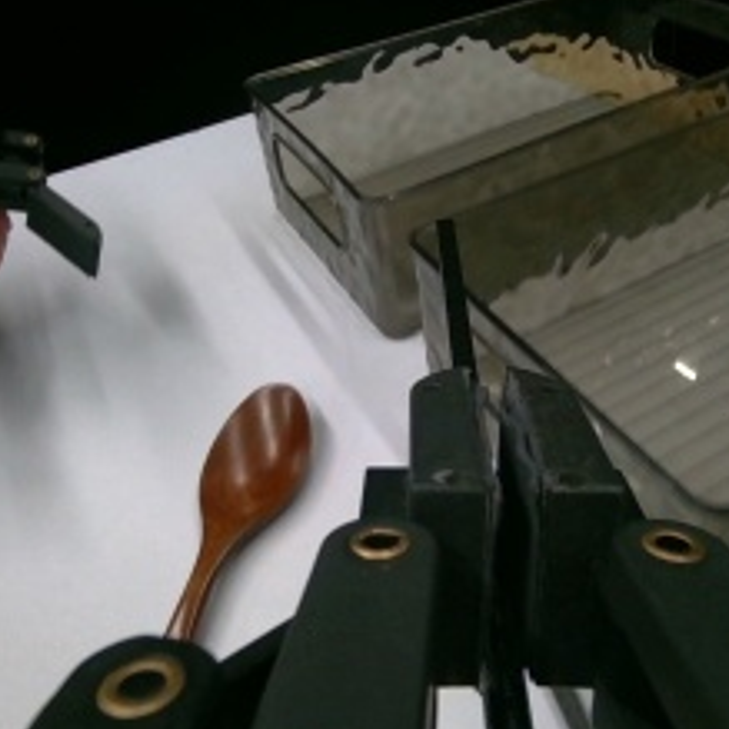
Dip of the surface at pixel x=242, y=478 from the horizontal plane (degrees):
16
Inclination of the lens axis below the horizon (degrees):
42
